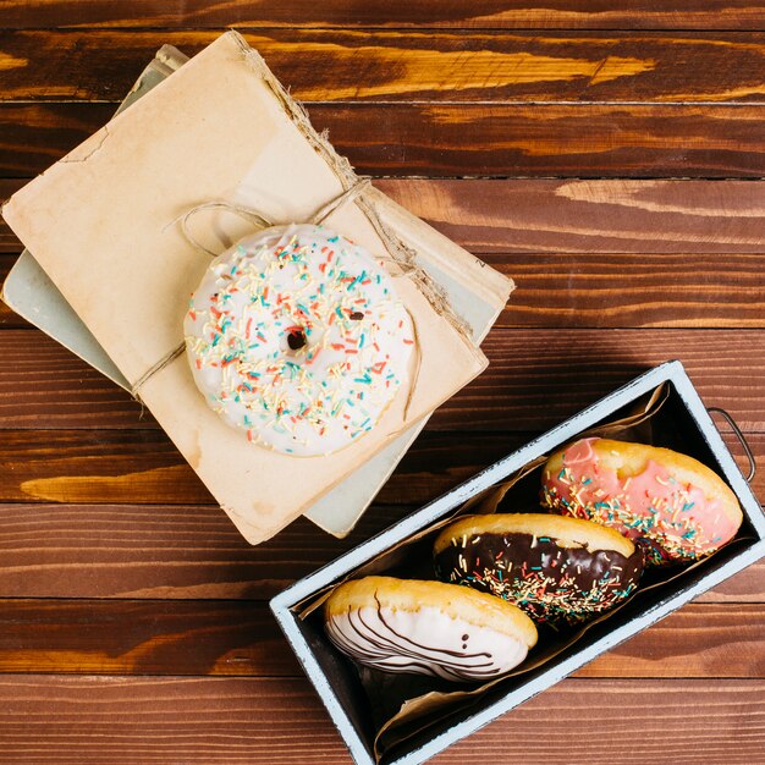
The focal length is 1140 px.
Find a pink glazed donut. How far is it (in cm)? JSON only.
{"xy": [644, 497], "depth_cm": 47.1}
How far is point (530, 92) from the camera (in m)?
0.577
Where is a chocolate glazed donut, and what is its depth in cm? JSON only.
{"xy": [540, 573], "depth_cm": 46.7}
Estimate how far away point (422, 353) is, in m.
0.495
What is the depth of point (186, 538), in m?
0.571
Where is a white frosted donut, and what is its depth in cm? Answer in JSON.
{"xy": [298, 339], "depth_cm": 49.0}
